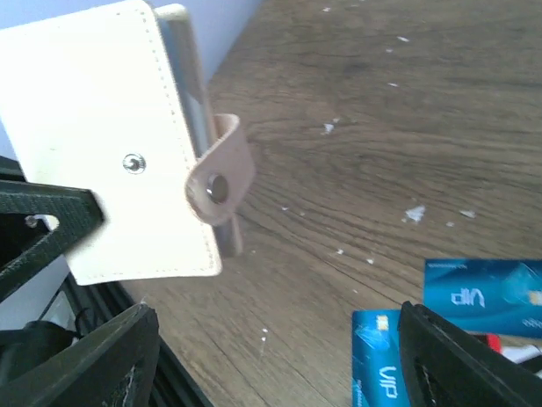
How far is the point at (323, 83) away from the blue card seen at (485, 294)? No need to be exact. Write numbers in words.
Thirty-three centimetres
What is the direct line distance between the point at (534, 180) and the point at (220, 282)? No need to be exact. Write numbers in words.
Thirty-two centimetres
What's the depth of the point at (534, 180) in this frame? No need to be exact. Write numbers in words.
Twenty-six centimetres
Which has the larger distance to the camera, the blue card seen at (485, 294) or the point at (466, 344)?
The blue card seen at (485, 294)
